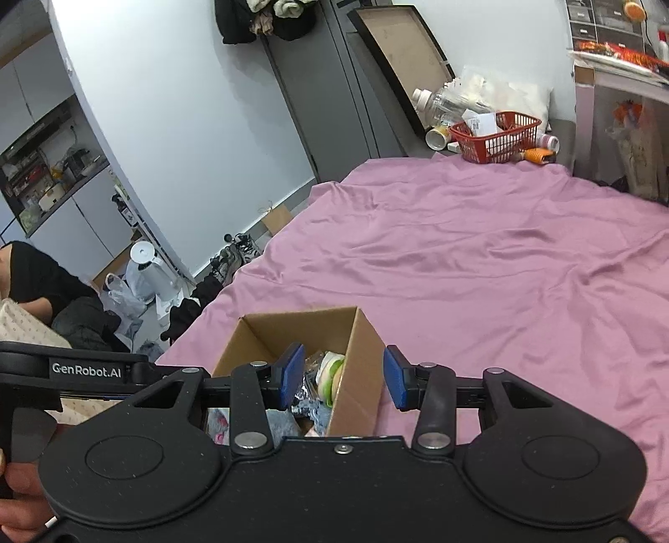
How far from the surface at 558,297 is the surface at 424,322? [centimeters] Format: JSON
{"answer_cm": 17.0}
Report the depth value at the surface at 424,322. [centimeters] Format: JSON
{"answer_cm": 36.4}
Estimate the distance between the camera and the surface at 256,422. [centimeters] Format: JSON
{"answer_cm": 6.2}
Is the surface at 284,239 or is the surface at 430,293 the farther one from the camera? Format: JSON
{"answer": "surface at 284,239"}
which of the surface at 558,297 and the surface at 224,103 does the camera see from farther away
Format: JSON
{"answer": "surface at 224,103"}
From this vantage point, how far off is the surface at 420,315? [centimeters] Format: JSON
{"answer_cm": 37.3}
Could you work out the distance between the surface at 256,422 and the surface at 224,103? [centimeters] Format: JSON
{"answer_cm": 156.4}
